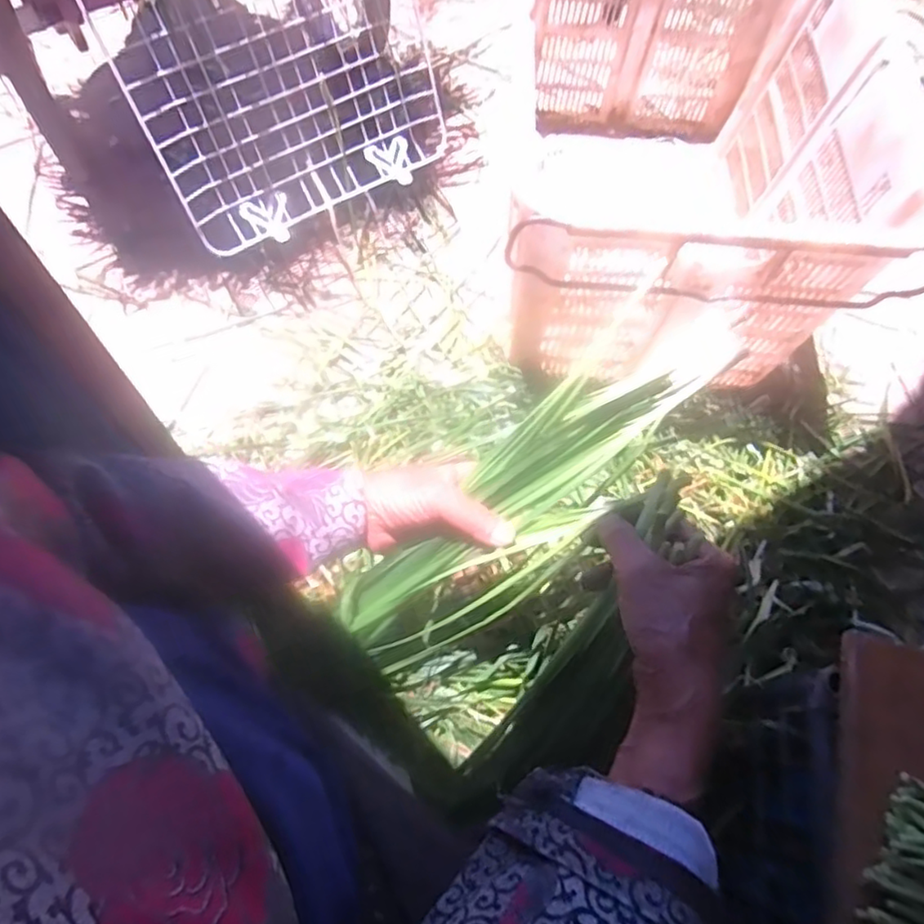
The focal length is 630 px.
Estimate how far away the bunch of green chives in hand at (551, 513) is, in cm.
44.2
